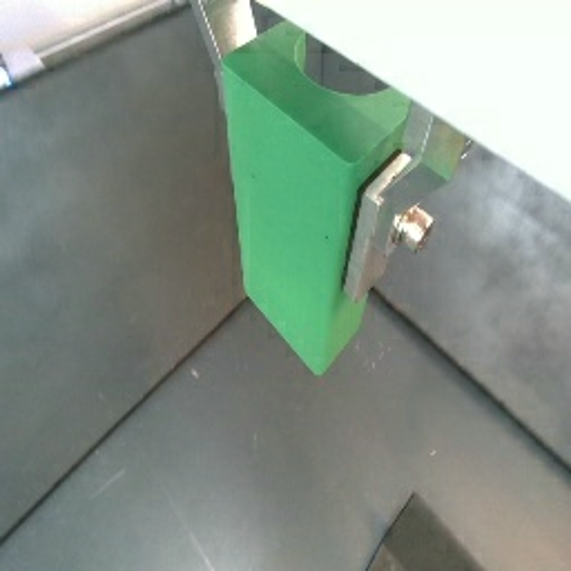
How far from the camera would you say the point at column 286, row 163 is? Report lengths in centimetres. 13.0 centimetres
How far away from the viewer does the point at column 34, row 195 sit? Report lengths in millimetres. 265 millimetres
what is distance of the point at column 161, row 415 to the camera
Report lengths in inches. 12.5 inches
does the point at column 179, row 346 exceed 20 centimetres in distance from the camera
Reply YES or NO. YES
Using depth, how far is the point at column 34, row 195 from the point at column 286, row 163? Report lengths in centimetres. 23.4 centimetres
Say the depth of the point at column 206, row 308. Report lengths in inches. 13.6 inches
